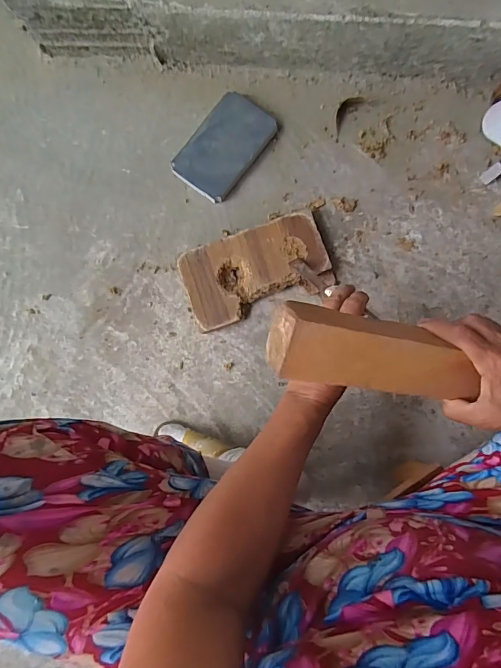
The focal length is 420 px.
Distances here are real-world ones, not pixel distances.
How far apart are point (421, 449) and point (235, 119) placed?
566 millimetres

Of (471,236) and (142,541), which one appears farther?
(471,236)

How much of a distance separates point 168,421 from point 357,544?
1.215 feet

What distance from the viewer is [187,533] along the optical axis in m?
0.314

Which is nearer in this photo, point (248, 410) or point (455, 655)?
point (455, 655)

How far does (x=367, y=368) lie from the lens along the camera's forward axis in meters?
0.354

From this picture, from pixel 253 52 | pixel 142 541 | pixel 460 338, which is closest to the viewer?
pixel 142 541

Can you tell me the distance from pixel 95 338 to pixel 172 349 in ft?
0.398

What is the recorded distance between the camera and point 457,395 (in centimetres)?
39.9

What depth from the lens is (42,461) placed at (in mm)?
304

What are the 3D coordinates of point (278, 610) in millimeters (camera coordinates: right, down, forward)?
(21, 205, 312)

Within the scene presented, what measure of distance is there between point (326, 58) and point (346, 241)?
0.264 m

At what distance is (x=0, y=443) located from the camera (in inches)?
11.97

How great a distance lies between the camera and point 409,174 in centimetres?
63.8

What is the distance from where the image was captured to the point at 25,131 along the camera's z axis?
26.07 inches

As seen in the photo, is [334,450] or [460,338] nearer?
[460,338]

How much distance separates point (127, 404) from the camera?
2.100ft

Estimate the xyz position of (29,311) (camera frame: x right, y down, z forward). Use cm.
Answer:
(-34.3, -3.5, 65.2)

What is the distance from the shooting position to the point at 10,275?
2.156 ft

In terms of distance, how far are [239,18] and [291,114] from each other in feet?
0.476

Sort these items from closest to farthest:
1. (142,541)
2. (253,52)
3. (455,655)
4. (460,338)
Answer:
1. (455,655)
2. (142,541)
3. (460,338)
4. (253,52)

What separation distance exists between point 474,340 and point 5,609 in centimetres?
41.0

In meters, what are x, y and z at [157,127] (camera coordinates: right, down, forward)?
(-0.145, -0.324, 0.659)
